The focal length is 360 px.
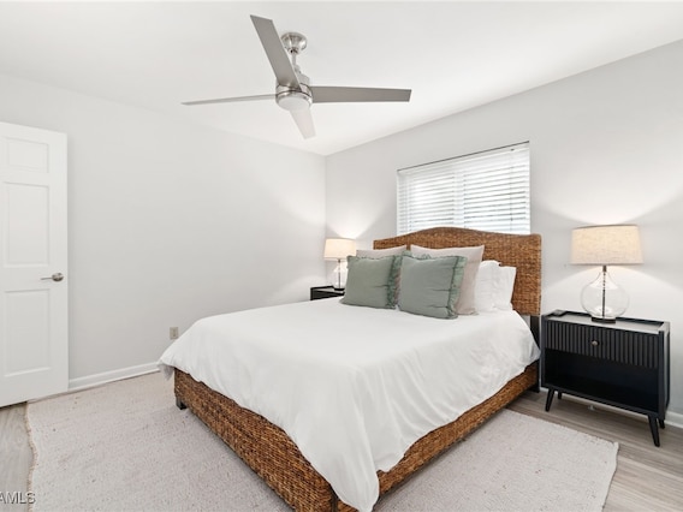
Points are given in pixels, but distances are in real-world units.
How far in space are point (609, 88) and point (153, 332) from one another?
4.43 metres

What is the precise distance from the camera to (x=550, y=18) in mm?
2145

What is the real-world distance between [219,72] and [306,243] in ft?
8.44

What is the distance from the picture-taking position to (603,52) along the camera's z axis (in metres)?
2.51

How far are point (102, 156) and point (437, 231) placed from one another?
3231 millimetres

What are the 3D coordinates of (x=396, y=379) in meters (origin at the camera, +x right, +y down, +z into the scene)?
(0.25, 0.57, 1.66)

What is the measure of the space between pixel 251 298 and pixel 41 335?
1984 millimetres

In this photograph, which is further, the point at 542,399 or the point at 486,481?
the point at 542,399

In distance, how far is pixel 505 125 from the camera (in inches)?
128

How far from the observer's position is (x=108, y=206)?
326 cm

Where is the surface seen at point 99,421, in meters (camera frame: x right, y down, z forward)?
(-1.69, 1.15, 2.46)

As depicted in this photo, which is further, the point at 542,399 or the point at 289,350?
the point at 542,399

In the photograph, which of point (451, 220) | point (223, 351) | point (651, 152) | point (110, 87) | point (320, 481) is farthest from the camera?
point (451, 220)

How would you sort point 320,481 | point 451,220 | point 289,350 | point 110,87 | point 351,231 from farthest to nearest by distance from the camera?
point 351,231 > point 451,220 > point 110,87 > point 289,350 > point 320,481

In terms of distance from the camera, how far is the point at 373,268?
9.95 feet

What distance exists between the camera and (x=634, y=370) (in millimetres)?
2567

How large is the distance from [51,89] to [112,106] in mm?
444

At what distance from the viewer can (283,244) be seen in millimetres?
4646

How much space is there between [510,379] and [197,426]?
86.3 inches

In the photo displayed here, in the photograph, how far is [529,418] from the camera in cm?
249

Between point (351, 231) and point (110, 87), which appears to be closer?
point (110, 87)

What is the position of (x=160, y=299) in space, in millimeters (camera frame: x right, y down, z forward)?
(-1832, 444, 3584)

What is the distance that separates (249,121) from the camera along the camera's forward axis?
378cm
